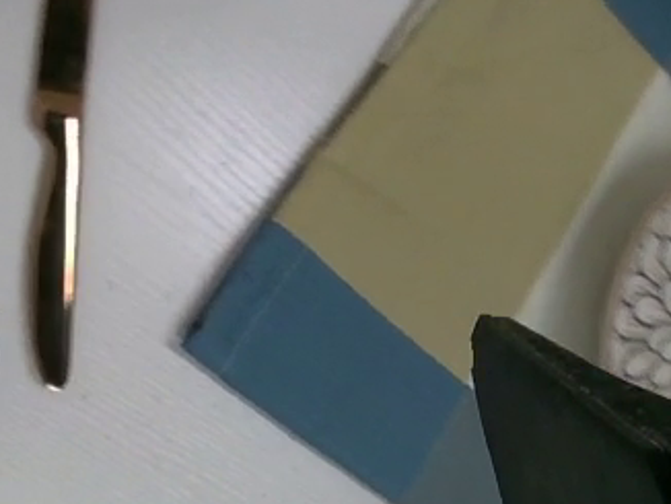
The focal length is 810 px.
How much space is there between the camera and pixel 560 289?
41.3cm

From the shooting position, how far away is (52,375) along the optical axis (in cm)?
30.7

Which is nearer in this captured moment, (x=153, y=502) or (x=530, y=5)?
(x=153, y=502)

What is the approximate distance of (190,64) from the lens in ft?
1.058

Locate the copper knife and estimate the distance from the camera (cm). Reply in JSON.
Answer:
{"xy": [62, 132], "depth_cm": 30.1}

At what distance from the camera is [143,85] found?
12.37 inches

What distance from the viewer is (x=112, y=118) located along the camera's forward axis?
1.016 ft

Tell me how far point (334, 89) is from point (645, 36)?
0.593ft

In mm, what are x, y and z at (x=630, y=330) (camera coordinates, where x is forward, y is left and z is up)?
(433, -152, -41)

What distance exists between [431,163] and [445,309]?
68 mm

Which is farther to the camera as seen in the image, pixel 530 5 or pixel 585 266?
pixel 585 266

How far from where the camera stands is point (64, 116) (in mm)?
301

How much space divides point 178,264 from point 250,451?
0.291 ft

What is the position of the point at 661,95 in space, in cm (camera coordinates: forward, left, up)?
(43.5, -16.9, 8.2)

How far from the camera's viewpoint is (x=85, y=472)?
0.316m

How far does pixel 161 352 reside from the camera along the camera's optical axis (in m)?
0.327

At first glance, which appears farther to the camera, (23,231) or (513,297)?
(513,297)

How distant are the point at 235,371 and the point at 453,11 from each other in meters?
0.190
